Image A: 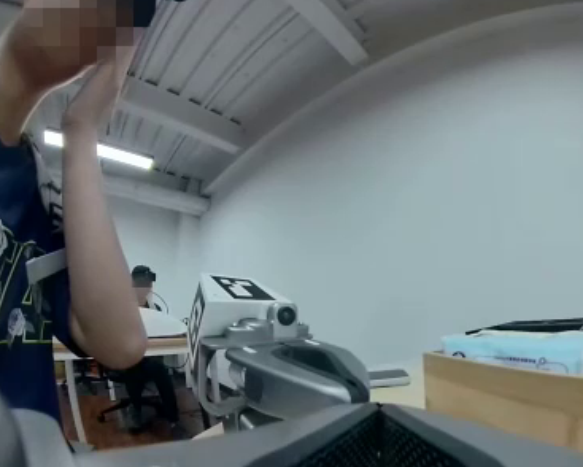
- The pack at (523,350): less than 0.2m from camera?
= Yes
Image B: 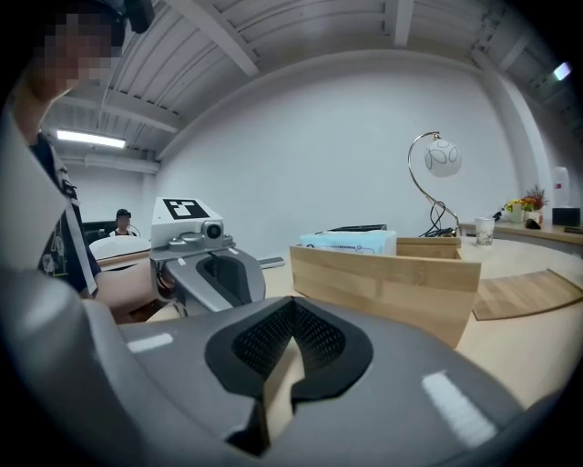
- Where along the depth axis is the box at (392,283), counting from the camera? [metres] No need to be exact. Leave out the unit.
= 0.1
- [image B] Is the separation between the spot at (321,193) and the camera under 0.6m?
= No
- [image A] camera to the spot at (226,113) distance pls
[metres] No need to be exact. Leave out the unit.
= 2.8
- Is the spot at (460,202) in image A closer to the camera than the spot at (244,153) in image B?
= Yes
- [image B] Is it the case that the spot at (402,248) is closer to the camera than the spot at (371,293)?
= No
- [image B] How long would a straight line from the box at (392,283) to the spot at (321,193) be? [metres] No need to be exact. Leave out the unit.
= 1.1
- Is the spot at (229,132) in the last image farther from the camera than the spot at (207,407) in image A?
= Yes
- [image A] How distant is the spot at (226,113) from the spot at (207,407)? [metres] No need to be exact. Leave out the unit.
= 3.1
